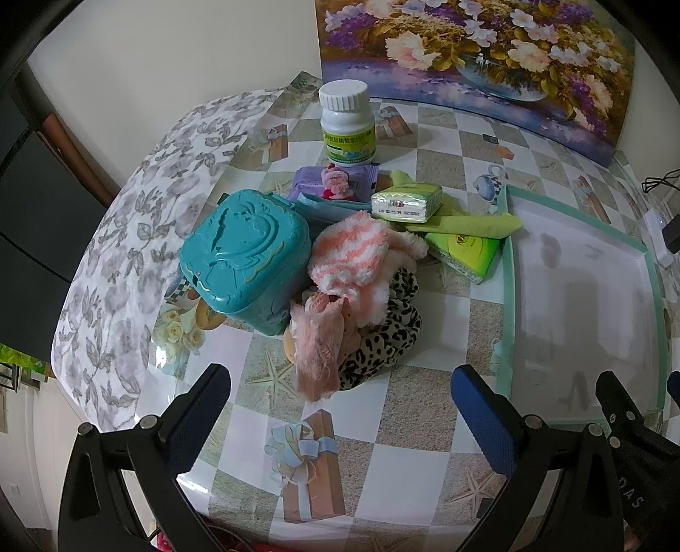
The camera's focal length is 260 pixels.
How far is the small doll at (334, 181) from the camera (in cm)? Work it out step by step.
Physical size ~ 2.5 cm
Opposite edges: (321, 181), (349, 181)
Size in pixels = 349 - 321 = 28 px
Depth = focal length * physical size / size in pixels = 260 * 2.5 / 28 = 23.2 cm
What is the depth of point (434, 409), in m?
0.18
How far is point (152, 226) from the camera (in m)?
0.30
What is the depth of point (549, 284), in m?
0.20
